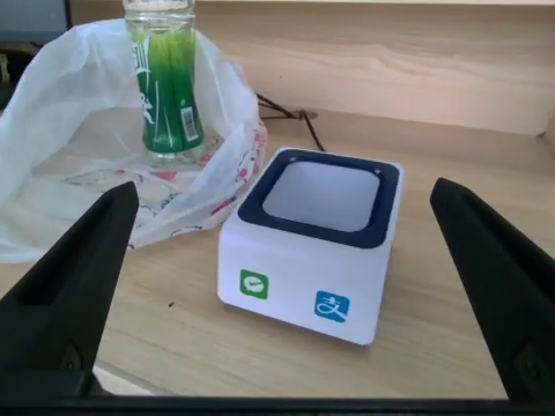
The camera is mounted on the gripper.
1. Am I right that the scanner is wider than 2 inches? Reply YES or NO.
YES
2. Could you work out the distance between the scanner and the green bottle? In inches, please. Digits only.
10.9
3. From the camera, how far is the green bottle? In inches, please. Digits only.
15.9
